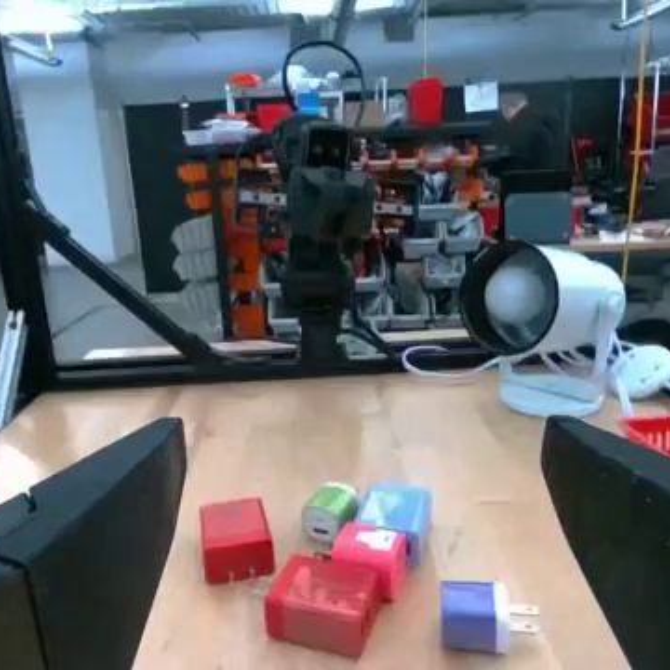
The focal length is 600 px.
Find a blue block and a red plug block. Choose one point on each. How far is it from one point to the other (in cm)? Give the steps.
Blue block: at (399, 503), depth ≈ 40.9 cm
Red plug block: at (237, 538), depth ≈ 38.4 cm
Offset across the image ≈ 10.9 cm
Depth offset = 40.9 − 38.4 = 2.5 cm
Distance = √(offset across the image² + depth offset²) = √(10.9² + 2.5²) = 11.2 cm
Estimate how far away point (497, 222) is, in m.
2.303
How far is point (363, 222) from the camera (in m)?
0.571
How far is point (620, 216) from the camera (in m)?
2.501
